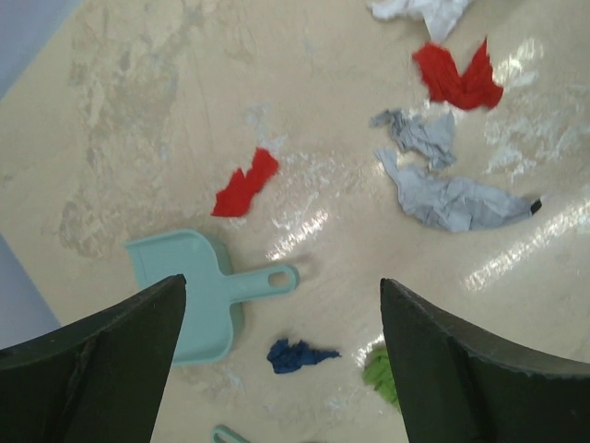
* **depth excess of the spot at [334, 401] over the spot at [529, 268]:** 5.0 cm.
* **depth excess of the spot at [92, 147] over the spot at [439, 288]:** 8.6 cm.
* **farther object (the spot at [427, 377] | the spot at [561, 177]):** The spot at [561, 177].
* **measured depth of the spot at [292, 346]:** 36.5 cm.
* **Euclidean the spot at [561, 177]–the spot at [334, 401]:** 29.3 cm.
